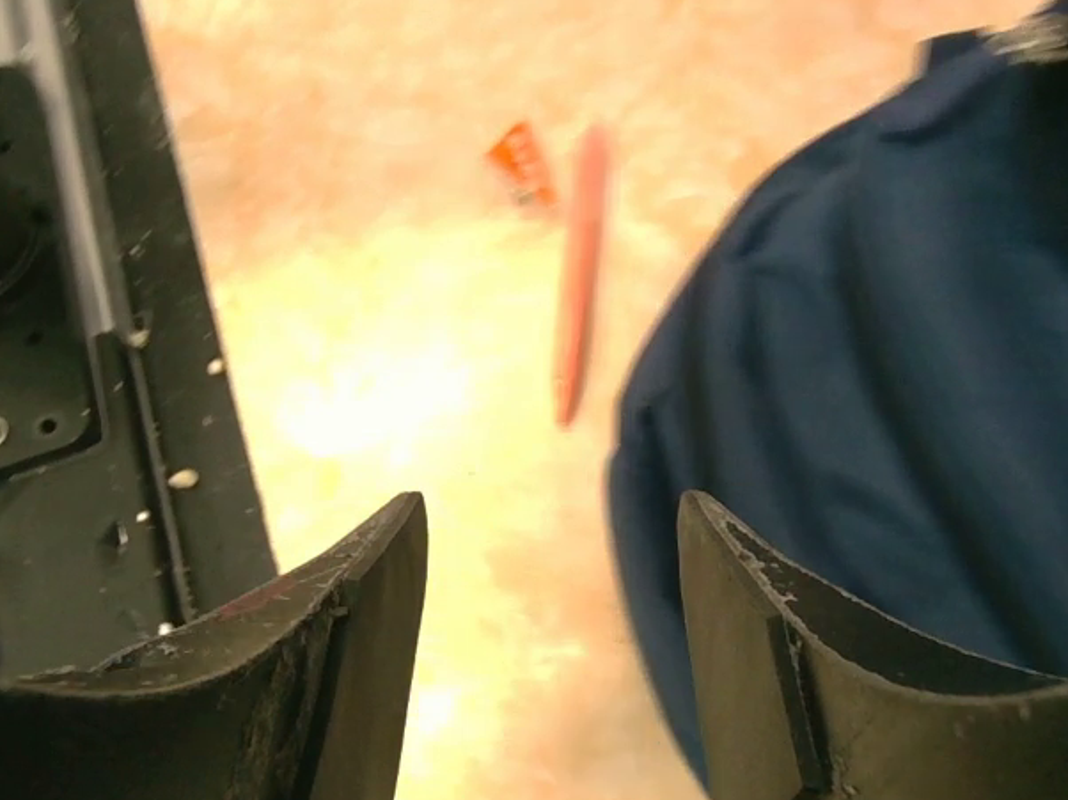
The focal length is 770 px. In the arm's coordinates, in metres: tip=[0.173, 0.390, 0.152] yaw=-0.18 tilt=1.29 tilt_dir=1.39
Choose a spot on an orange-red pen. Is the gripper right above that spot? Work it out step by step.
Orange-red pen: at (593, 153)
Where the gripper would land: (552, 621)
Offset right in the image ≈ 0.014 m
Offset up in the image ≈ 0.206 m
Image right, in the arm's axes = (cos(yaw), sin(yaw)) = (cos(-0.18), sin(-0.18)) = (0.984, -0.179)
Image up, in the arm's axes = (-sin(yaw), cos(yaw)) = (0.179, 0.984)
Move = offset right · image right + offset up · image up = 0.014 · (0.984, -0.179) + 0.206 · (0.179, 0.984) = (0.051, 0.200) m
Target = tip + move = (0.173, 0.390) + (0.051, 0.200) = (0.224, 0.590) m
Distance to move = √(0.051² + 0.200²) = 0.206 m
Lined up (within 0.02 m)? 0.206 ≥ 0.02, so no
